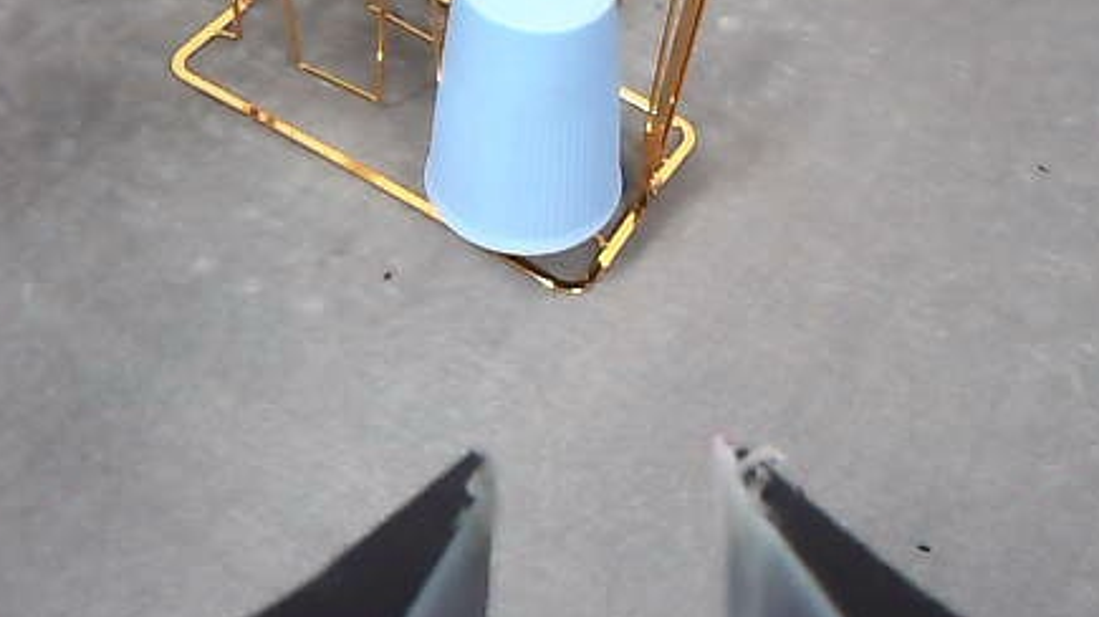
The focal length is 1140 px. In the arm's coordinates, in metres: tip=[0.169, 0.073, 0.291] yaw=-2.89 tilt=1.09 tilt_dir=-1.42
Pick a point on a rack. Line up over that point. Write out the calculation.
Rack: at (690, 16)
Going straight down, the gripper lands: below the picture
Offset right in the picture ≈ 0.053 m
Offset up in the picture ≈ 0.288 m
Picture right, in the arm's axes = (cos(yaw), sin(yaw)) = (cos(-2.89), sin(-2.89)) = (-0.969, -0.249)
Picture up, in the arm's axes = (-sin(yaw), cos(yaw)) = (0.249, -0.969)
Move = offset right × picture right + offset up × picture up = 0.053 × (-0.969, -0.249) + 0.288 × (0.249, -0.969) = (0.020, -0.292) m
Target = tip + move = (0.169, 0.073) + (0.020, -0.292) = (0.189, -0.219) m
Length of the move = √(0.020² + (-0.292)²) = 0.293 m
Lined up before the move (within 0.02 m)? 0.293 ≥ 0.02, so no
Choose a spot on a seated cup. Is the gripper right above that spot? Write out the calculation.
Seated cup: at (526, 94)
Going straight down, the gripper lands: below the picture
Offset right in the picture ≈ -0.006 m
Offset up in the picture ≈ 0.232 m
Picture right, in the arm's axes = (cos(yaw), sin(yaw)) = (cos(-2.89), sin(-2.89)) = (-0.969, -0.249)
Picture up, in the arm's axes = (-sin(yaw), cos(yaw)) = (0.249, -0.969)
Move = offset right × picture right + offset up × picture up = -0.006 × (-0.969, -0.249) + 0.232 × (0.249, -0.969) = (0.064, -0.223) m
Target = tip + move = (0.169, 0.073) + (0.064, -0.223) = (0.233, -0.150) m
Length of the move = √(0.064² + (-0.223)²) = 0.232 m
Lined up (within 0.02 m)? 0.232 ≥ 0.02, so no
